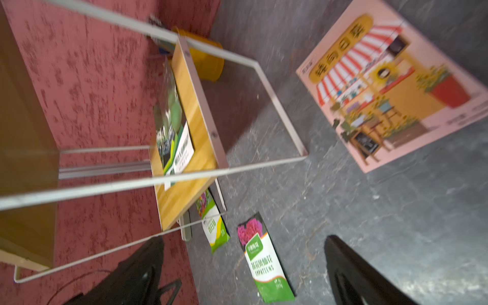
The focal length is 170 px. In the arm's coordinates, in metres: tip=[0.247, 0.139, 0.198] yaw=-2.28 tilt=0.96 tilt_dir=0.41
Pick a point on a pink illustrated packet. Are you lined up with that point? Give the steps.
Pink illustrated packet: pixel (396, 87)
Spot straight below the gripper: (365, 184)
Offset right in the picture ≈ 0.022 m
Offset up in the picture ≈ 0.105 m
Picture right, in the arm's axes = (cos(yaw), sin(yaw)) = (cos(-2.28), sin(-2.28)) = (-0.651, -0.759)
Picture up, in the arm's axes = (-sin(yaw), cos(yaw)) = (0.759, -0.651)
Move = offset right × picture right + offset up × picture up = 0.022 × (-0.651, -0.759) + 0.105 × (0.759, -0.651) = (0.065, -0.085) m
Target = tip + move = (0.247, 0.139) + (0.065, -0.085) = (0.312, 0.054) m
Length of the move = √(0.065² + (-0.085)²) = 0.107 m
Lined up (within 0.02 m)? 0.107 ≥ 0.02, so no
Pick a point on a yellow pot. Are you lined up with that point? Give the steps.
Yellow pot: pixel (208, 66)
Spot straight below the gripper: (365, 184)
Offset right in the picture ≈ -0.330 m
Offset up in the picture ≈ 0.207 m
Picture right, in the arm's axes = (cos(yaw), sin(yaw)) = (cos(-2.28), sin(-2.28)) = (-0.651, -0.759)
Picture up, in the arm's axes = (-sin(yaw), cos(yaw)) = (0.759, -0.651)
Move = offset right × picture right + offset up × picture up = -0.330 × (-0.651, -0.759) + 0.207 × (0.759, -0.651) = (0.372, 0.116) m
Target = tip + move = (0.247, 0.139) + (0.372, 0.116) = (0.619, 0.255) m
Length of the move = √(0.372² + 0.116²) = 0.390 m
Lined up (within 0.02 m)? 0.390 ≥ 0.02, so no
